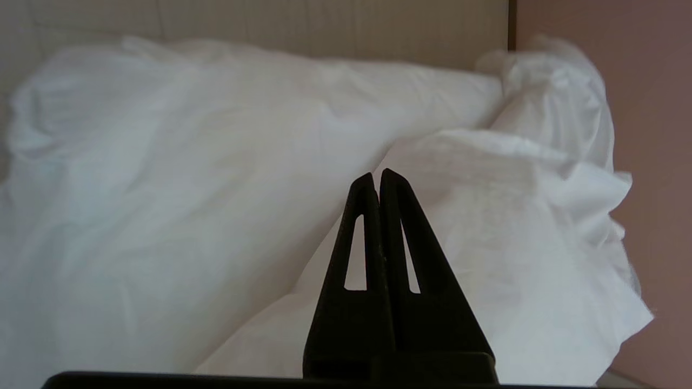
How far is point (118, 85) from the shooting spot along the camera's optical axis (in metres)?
0.209

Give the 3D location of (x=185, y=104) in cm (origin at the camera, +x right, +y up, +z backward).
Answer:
(-10.4, 6.0, -22.7)

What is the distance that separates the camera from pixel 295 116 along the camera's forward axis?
0.911ft

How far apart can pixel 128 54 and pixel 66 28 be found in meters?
0.523

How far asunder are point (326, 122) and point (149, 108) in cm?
12.6

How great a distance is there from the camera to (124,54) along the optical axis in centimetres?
21.6

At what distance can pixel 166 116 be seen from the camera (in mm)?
220

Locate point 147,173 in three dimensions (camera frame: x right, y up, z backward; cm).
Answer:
(-12.2, 1.5, -21.5)

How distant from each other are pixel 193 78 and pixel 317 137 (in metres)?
0.098

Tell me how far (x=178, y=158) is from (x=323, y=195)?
11.1cm

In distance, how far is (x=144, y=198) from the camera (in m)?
0.216

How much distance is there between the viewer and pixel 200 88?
0.233m

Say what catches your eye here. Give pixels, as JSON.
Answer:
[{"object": "duvet", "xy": [503, 226]}, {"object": "beige panel", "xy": [324, 27]}, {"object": "pink wall", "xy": [654, 107]}]

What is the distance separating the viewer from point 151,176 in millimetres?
215

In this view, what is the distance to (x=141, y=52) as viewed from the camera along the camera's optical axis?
22.0cm
